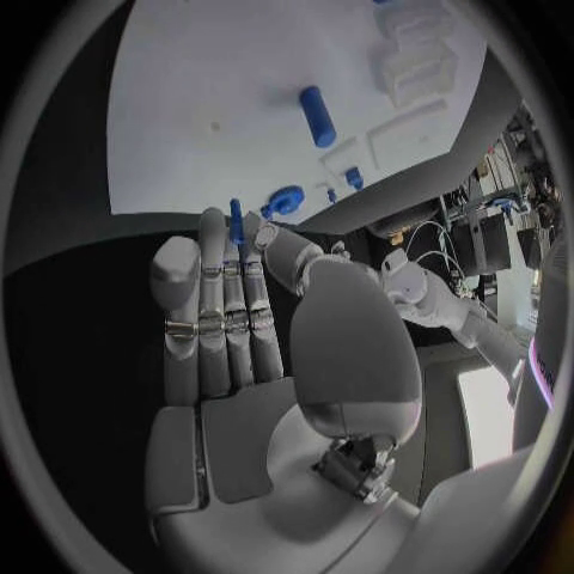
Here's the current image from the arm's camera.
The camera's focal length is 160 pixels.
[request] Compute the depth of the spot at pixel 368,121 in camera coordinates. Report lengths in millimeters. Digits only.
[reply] 125
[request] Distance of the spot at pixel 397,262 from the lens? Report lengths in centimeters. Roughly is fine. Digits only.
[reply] 29
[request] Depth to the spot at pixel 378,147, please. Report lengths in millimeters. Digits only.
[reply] 165
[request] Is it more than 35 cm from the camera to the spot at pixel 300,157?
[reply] No.
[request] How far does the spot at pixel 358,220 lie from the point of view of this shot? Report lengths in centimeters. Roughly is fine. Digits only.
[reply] 57
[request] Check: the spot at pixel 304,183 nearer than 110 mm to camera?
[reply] No.
